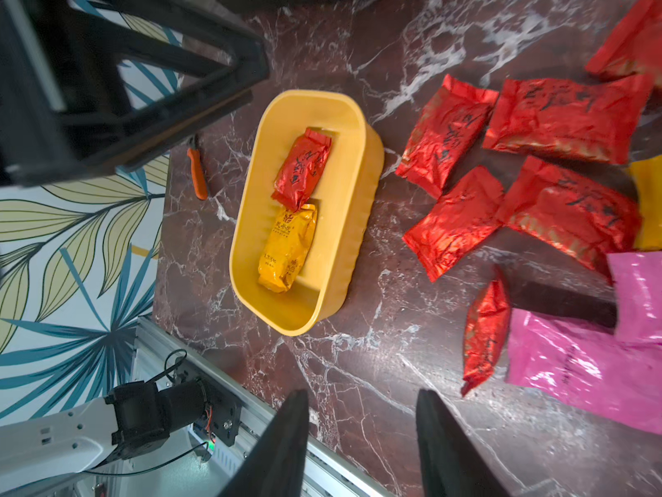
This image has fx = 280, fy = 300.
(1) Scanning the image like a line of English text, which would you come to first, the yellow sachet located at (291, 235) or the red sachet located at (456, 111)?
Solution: The yellow sachet.
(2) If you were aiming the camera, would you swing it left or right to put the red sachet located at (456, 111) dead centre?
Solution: Right.
